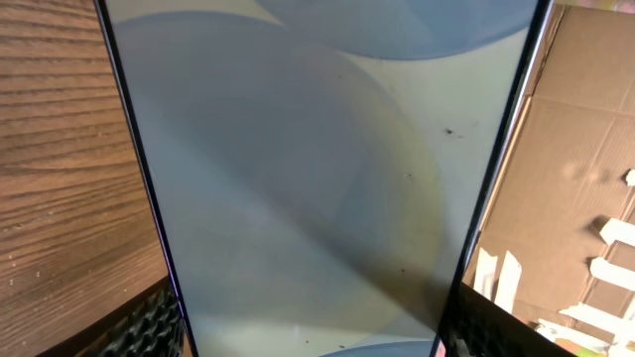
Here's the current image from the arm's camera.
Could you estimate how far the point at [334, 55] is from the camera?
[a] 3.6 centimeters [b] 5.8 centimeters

b

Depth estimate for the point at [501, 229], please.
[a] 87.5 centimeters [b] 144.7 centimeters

a

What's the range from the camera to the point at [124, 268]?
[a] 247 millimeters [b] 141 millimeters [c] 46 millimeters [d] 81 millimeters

a

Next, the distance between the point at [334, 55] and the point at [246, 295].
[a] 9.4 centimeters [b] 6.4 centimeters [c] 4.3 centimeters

b

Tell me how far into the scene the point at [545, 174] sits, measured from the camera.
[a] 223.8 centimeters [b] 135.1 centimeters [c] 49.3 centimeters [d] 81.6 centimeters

d

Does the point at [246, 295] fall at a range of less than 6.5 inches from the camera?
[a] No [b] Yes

b

